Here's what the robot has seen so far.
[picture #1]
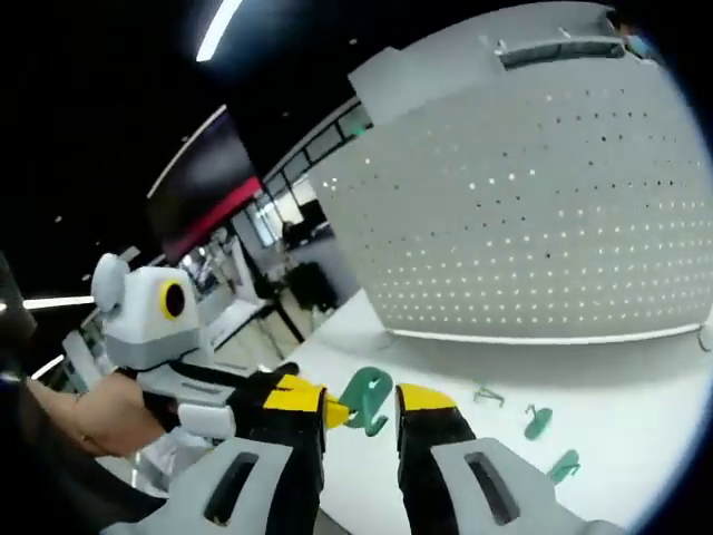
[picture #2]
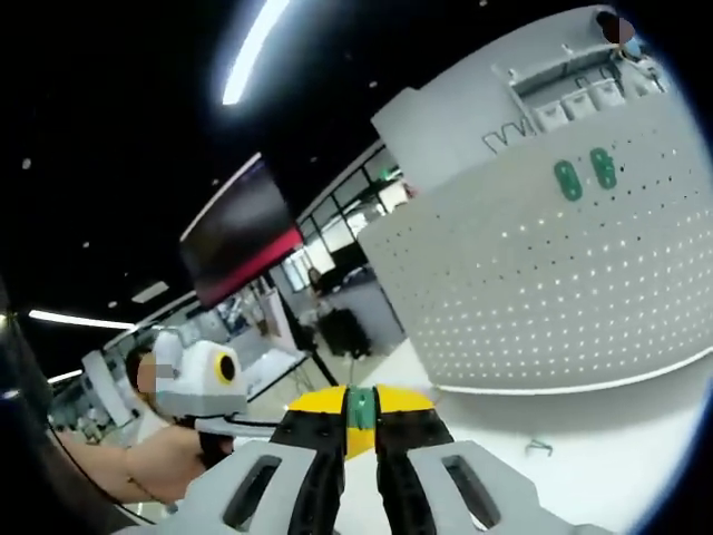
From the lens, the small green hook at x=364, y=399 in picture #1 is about 12.1 centimetres away.
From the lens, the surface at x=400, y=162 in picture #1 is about 28.3 centimetres away.
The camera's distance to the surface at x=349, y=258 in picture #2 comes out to 315.4 centimetres.
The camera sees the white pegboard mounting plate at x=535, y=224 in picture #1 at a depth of 21.6 centimetres.
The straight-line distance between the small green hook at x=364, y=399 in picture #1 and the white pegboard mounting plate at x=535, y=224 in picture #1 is 25.7 centimetres.
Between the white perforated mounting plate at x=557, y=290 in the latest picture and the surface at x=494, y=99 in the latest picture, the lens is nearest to the white perforated mounting plate at x=557, y=290 in the latest picture.
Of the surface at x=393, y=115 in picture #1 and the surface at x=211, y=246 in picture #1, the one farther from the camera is the surface at x=211, y=246 in picture #1.
